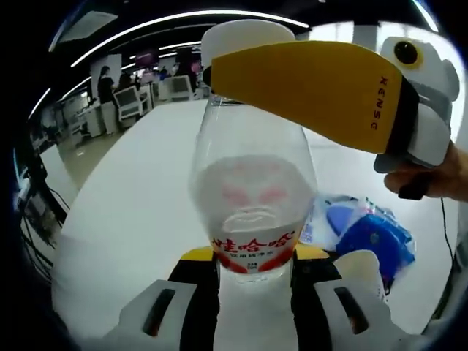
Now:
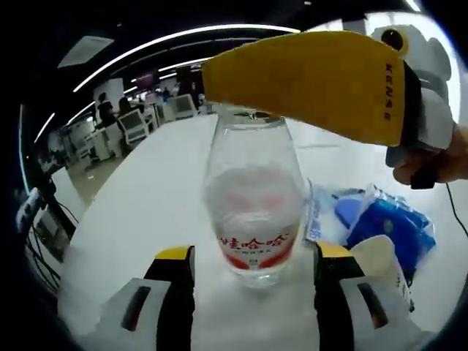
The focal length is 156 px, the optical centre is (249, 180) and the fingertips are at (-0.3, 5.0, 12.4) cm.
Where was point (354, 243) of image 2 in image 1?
[343, 252]
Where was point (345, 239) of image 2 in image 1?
[334, 245]
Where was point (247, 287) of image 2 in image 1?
[244, 293]
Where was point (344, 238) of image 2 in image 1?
[333, 245]
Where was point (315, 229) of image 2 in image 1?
[307, 233]
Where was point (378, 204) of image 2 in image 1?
[368, 218]
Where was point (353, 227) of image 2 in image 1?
[343, 235]
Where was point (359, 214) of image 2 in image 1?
[349, 224]
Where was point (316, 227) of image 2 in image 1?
[309, 231]
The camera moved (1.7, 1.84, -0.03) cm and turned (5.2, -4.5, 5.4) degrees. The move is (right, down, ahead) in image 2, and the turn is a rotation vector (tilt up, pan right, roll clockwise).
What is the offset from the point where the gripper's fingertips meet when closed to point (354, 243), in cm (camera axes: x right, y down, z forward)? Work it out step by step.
Same point in image 1: (343, 252)
Lens distortion: large, but it has little effect on this depth
With the camera's turn undone = (343, 252) rotated by (-5.2, 4.5, -5.4) degrees = (374, 264)
Shift in y = 264 - 243 = 21 px
Pixels from centre = 264 - 180 = 84 px
Depth = (focal length * move down - pixels from centre * move ahead) / shift = (156 * 1.84 - 84 * (-0.03)) / 21 = (287.04 - (-2.52)) / 21 = 289.56 / 21 = 13.8 cm
Right of the camera ~ 12.0 cm
Down from the camera ~ 7.3 cm
From the fingertips = (right, down, depth) - fingertips = (12.0, 7.3, 13.8) - (-0.3, 5.0, 12.4) = (12.3, 2.3, 1.4) cm
Between the fingers? no
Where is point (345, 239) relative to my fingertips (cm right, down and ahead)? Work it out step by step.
Same point in image 1: (334, 245)
Lens distortion: large, but it has little effect on this depth
With the camera's turn undone = (334, 245) rotated by (-5.2, 4.5, -5.4) degrees = (362, 256)
Shift in x = 362 - 345 = 17 px
Pixels from centre = 362 - 249 = 113 px
Depth = (focal length * move right - pixels from centre * move ahead) / shift = (156 * 1.7 - 113 * (-0.03)) / 17 = (265.2 - (-3.39)) / 17 = 268.59 / 17 = 15.8 cm
Right of the camera ~ 12.0 cm
Down from the camera ~ 7.4 cm
From the fingertips = (right, down, depth) - fingertips = (12.0, 7.4, 15.8) - (-0.3, 5.0, 12.4) = (12.3, 2.4, 3.4) cm
Between the fingers? no
